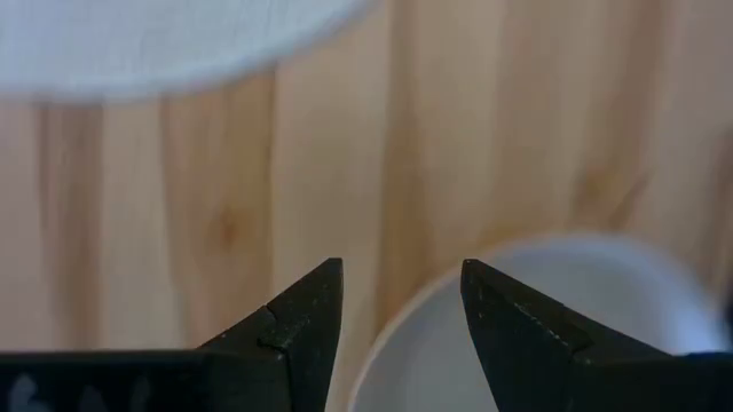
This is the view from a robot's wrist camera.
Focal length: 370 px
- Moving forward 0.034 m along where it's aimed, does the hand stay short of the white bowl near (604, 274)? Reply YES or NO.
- YES
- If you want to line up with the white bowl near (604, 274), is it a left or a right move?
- Right, as far as I can tell.
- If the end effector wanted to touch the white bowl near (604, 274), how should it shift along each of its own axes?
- Move the gripper 0.105 m right, 0.037 m down and 0.064 m forward.
